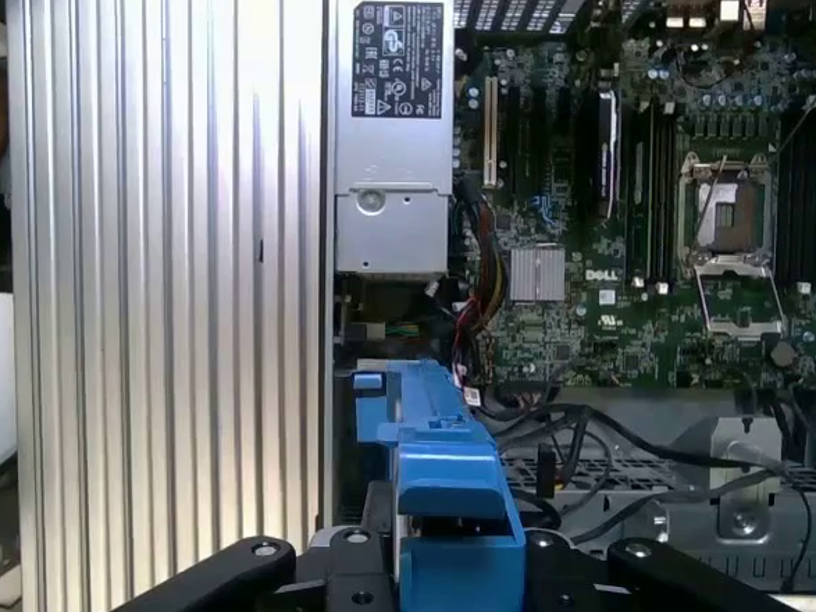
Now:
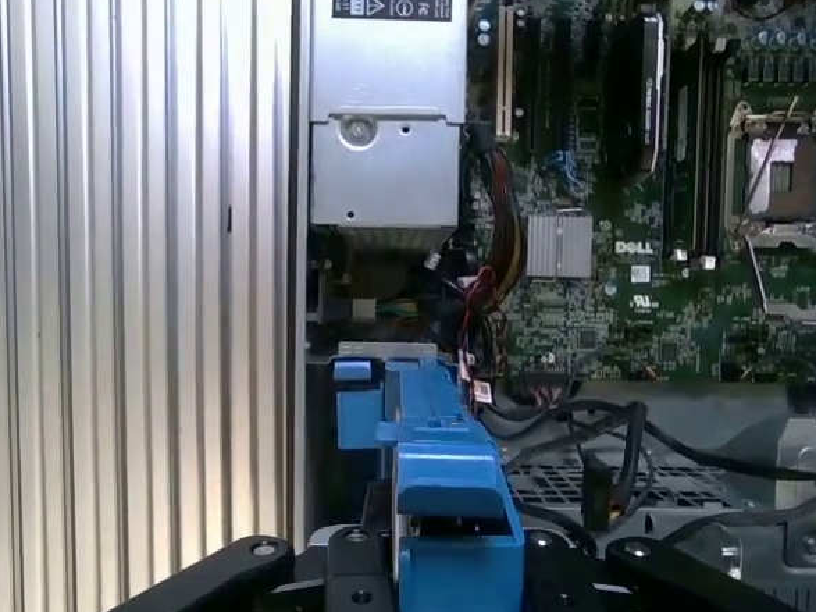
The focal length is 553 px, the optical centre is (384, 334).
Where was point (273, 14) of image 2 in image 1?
[297, 80]
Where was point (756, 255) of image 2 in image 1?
[704, 281]
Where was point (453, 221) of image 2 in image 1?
[444, 268]
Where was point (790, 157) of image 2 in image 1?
[732, 199]
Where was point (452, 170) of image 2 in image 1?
[442, 229]
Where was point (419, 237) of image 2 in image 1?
[419, 276]
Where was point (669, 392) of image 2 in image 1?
[632, 397]
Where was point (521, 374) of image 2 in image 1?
[507, 382]
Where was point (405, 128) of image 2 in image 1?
[406, 198]
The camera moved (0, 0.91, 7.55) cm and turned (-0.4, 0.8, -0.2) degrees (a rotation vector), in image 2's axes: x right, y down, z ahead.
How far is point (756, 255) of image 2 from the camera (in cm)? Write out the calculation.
Same point in image 1: (704, 281)
Lens distortion: small
Without the rotation = (704, 281) rotated by (0.4, -0.8, 0.2) degrees = (694, 279)
Disparity in x = 694 - 756 = -62 px
Pixels from centre = 694 - 384 = 310 px
Depth = (focal length · move right - pixels from centre · move ahead) / disparity = (553 · 0 - 310 · 7.55) / (-62) = (0 - 2340.5) / (-62) = -2340.5 / (-62) = 37.8 cm
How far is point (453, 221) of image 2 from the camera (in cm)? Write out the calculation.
Same point in image 1: (444, 268)
Lens distortion: small
Without the rotation = (444, 268) rotated by (0.4, -0.8, 0.2) degrees = (436, 264)
Disparity in y = 264 - 221 = 43 px
Pixels from centre = 264 - 334 = -70 px
Depth = (focal length · move down - pixels from centre · move ahead) / disparity = (553 · 0.91 - (-70) · 7.55) / 43 = (503.23 - (-528.5)) / 43 = 1031.73 / 43 = 24.0 cm
